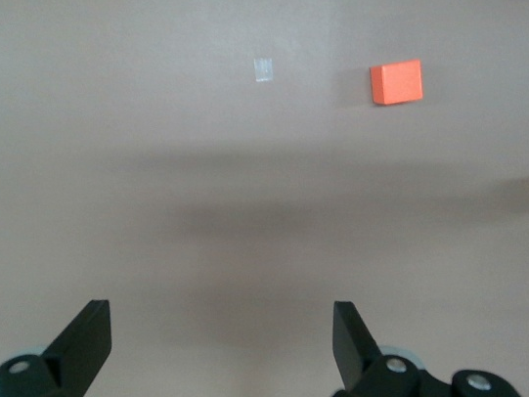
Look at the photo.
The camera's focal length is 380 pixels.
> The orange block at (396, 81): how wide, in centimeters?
6.0 cm wide.
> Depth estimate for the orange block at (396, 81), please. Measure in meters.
Somewhere near 0.483 m.
